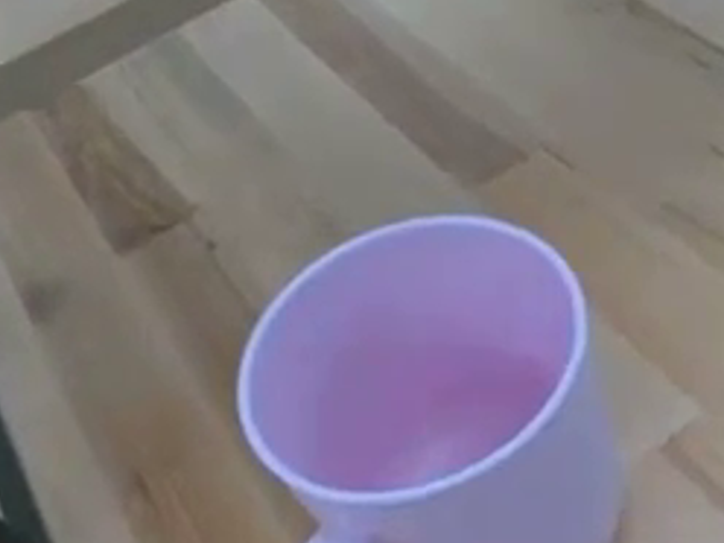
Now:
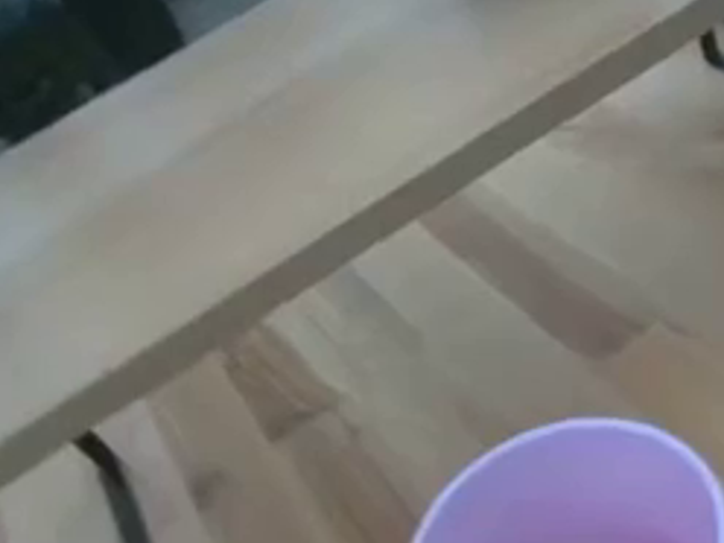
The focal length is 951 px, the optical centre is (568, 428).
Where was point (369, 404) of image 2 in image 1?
[226, 218]
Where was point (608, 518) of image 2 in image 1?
[467, 328]
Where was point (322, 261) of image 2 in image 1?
[156, 15]
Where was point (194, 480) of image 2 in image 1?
[28, 289]
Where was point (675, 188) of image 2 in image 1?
[569, 12]
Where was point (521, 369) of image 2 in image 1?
[392, 190]
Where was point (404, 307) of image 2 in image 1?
[270, 119]
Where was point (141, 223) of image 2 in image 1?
out of view
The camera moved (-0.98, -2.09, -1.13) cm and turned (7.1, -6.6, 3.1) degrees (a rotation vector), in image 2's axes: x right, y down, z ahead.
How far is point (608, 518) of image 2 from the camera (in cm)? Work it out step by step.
Same point in image 1: (467, 328)
Lens distortion: small
Corrected for the turn = (467, 328) rotated by (-7.1, 6.6, -3.1) degrees = (575, 449)
Shift in y = 449 - 518 = -69 px
Pixels from centre = 449 - 428 = 21 px
Depth = (focal length * move down - pixels from centre * move ahead) / shift = (951 * (-2.09) - 21 * (-1.13)) / (-69) = (-1987.59 - (-23.73)) / (-69) = -1963.86 / (-69) = 28.5 cm
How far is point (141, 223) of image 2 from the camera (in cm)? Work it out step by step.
Same point in image 1: out of view, so can't triangulate
Depth ≈ 30.5 cm
